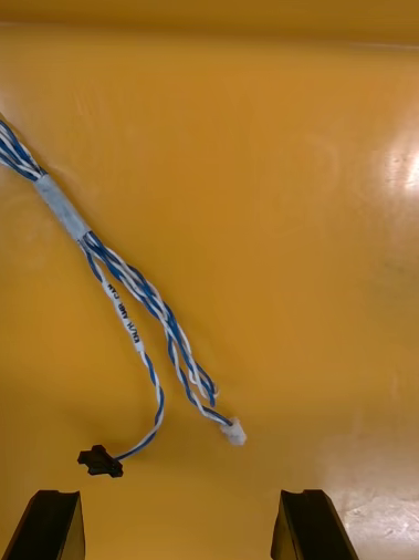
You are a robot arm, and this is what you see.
What's the distance to pixel (176,336) from the camera position?
[A] 0.230 metres
[B] 0.132 metres
[C] 0.076 metres
Answer: [B]
Depth to pixel (73,24), please.
[A] 0.169 metres
[B] 0.114 metres
Answer: [B]
Is pixel (195,64) or is pixel (384,344) the farther one from the camera?
[A] pixel (384,344)
[B] pixel (195,64)
Answer: [A]
Please determine how far apart pixel (294,392) and pixel (73,24) are.
[A] 0.042 metres
[B] 0.126 metres
[C] 0.024 metres
[D] 0.072 metres
Answer: [B]
How far off is pixel (186,443) from pixel (176,336)?
[A] 0.040 metres
[B] 0.019 metres
Answer: [A]
